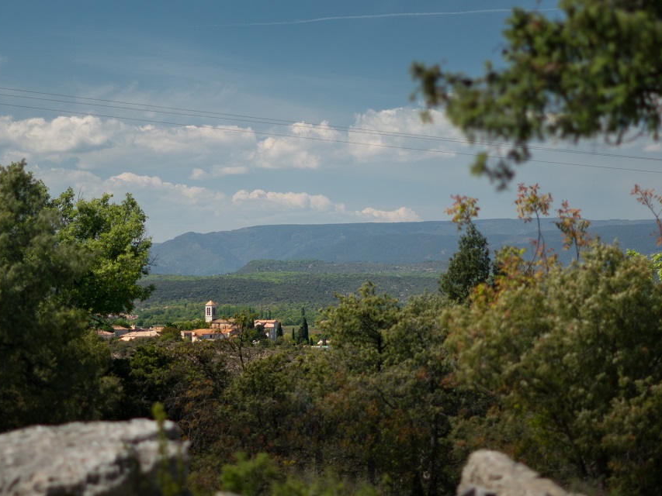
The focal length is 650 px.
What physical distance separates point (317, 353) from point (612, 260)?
16.1 m

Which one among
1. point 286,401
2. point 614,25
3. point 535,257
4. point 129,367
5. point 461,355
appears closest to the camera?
point 614,25

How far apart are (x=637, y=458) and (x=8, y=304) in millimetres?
17044

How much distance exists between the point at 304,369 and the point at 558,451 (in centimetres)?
1518

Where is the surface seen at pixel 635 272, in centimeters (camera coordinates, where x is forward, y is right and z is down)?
(1623, 762, 61)

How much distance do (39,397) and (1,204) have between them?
19.7ft

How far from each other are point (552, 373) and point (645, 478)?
12.8ft

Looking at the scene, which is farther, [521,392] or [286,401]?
[286,401]

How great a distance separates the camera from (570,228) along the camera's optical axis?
831 inches

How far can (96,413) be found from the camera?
20.4 m

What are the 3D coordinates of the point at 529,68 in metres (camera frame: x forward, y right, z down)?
(7.23, 2.22, -2.00)

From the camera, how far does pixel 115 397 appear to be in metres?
22.3

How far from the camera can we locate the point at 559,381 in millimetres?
15155

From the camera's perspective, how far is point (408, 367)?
2575cm

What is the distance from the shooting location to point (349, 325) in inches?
1127

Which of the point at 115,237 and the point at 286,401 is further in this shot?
the point at 115,237

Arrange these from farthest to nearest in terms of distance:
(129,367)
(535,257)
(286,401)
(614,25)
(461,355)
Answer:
(129,367), (286,401), (535,257), (461,355), (614,25)

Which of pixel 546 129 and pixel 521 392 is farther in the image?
pixel 521 392

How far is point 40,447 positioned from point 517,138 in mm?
6916

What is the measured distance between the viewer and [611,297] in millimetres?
15549

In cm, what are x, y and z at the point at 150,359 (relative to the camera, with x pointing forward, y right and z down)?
(3424, -949, 585)

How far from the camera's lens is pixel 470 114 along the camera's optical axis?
23.9 ft

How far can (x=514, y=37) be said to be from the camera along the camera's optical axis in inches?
294
